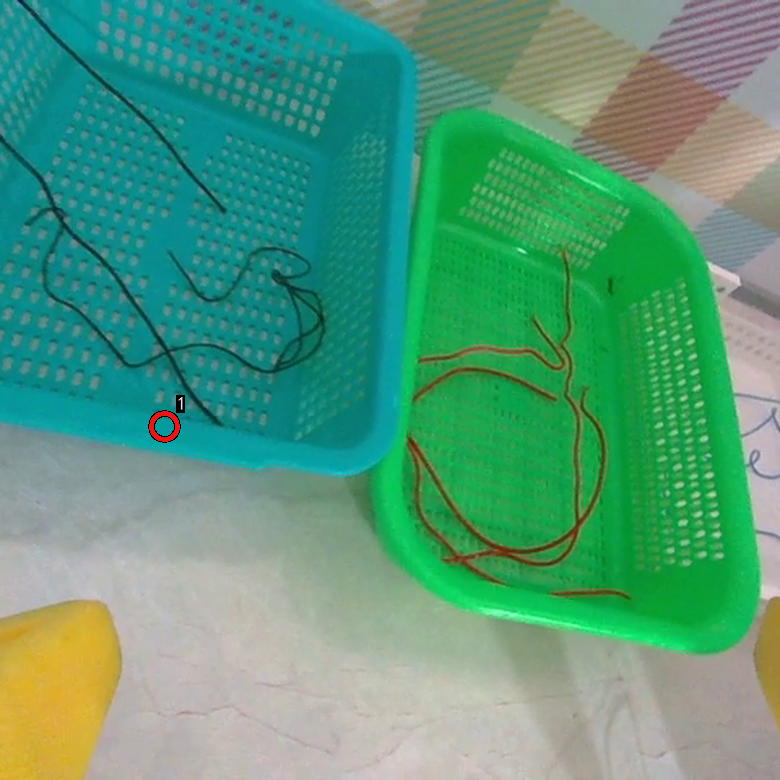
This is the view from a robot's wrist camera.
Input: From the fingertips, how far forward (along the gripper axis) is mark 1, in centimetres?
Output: 17.0
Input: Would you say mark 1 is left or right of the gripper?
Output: left
